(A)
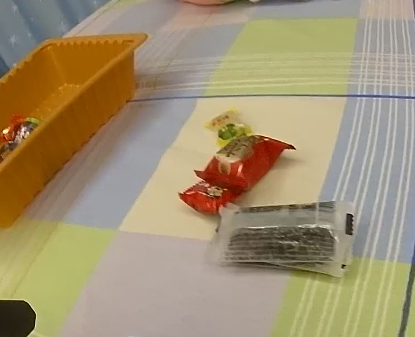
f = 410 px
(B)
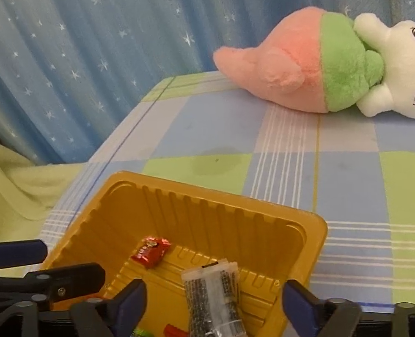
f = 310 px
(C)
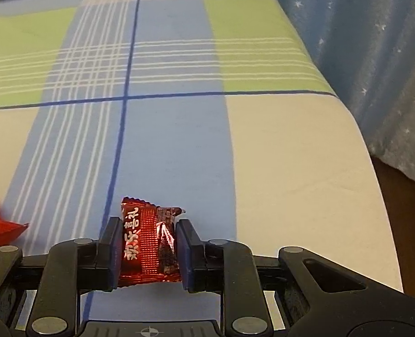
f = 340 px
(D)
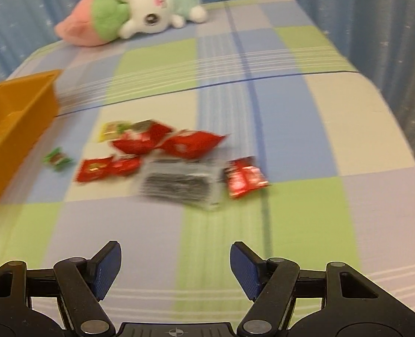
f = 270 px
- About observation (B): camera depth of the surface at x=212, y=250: 277 mm
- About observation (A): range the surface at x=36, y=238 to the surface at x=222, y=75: 255 mm
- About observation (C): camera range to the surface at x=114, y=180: 208 mm
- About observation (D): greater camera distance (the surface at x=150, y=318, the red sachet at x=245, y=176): The red sachet at x=245, y=176
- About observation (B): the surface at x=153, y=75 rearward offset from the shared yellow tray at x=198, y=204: 477 mm
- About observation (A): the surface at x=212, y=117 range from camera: 393 mm
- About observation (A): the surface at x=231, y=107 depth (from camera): 397 mm
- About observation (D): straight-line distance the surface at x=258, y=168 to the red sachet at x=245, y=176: 14 mm
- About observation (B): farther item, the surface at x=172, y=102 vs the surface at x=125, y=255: The surface at x=172, y=102
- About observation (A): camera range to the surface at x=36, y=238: 348 mm
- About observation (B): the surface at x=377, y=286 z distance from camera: 209 mm
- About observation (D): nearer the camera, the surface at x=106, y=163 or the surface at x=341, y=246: The surface at x=341, y=246
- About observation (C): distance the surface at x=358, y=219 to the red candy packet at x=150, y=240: 130 mm
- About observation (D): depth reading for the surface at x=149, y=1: 483 mm
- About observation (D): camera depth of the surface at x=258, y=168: 249 mm
